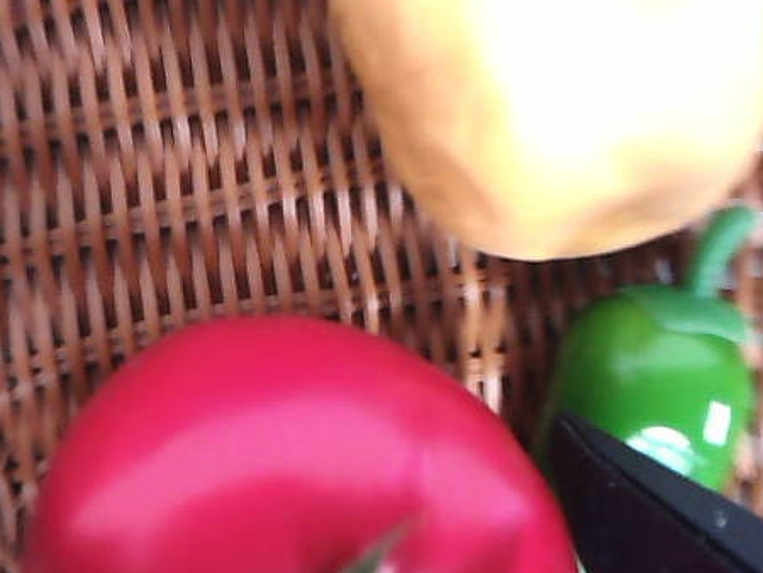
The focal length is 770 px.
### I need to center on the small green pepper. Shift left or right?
right

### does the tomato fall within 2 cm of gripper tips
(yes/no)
No.

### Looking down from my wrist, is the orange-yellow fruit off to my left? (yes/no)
No.

